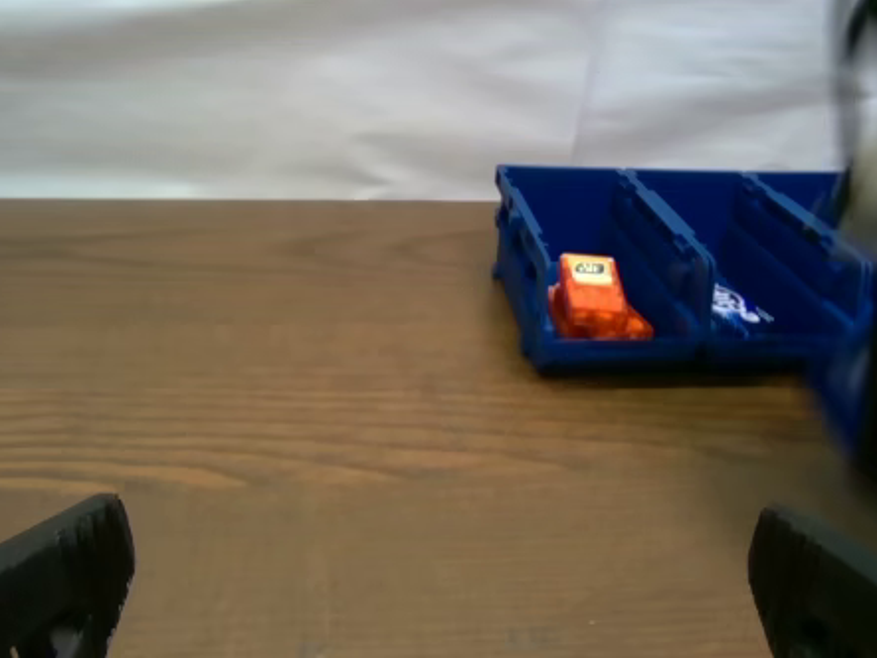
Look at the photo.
Query: How far does the arm still need to advance before the fingertips are even with the blue plastic tray at (769, 262)?
Result: 36.7 cm
Query: Exercise: find the lateral displacement from the fingertips to the blue plastic tray at (769, 262).
Result: right by 22.1 cm
